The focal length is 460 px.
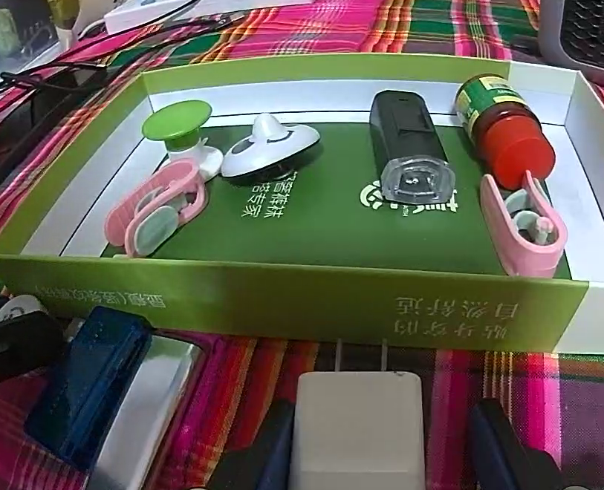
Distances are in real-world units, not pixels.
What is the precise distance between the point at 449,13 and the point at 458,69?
0.213 metres

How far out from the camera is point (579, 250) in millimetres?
149

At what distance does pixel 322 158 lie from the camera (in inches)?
8.16

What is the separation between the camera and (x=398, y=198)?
17.3cm

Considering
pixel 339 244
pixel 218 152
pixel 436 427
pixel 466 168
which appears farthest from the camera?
pixel 218 152

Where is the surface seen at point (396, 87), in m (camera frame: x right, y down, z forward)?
(0.045, -0.080, 0.219)

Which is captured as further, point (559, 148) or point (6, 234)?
point (559, 148)

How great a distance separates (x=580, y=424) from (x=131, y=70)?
1.281 ft

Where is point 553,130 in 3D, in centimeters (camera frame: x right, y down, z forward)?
(12.7, -6.3, 20.6)

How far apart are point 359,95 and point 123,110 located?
0.126 meters

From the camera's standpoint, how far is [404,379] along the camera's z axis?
108 mm

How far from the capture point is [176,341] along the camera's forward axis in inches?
5.51

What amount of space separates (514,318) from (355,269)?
0.152 ft

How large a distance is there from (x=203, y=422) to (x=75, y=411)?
0.041 metres

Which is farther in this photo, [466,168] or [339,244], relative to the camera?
[466,168]

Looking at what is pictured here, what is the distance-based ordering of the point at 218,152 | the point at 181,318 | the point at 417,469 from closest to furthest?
1. the point at 417,469
2. the point at 181,318
3. the point at 218,152

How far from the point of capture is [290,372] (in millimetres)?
134

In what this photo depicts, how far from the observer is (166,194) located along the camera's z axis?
17.5 cm

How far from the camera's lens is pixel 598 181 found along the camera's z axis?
6.52 inches

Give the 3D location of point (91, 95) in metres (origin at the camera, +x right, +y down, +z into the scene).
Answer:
(-0.172, -0.122, 0.328)

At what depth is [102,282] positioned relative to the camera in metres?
0.137

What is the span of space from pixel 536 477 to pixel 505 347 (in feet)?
0.189
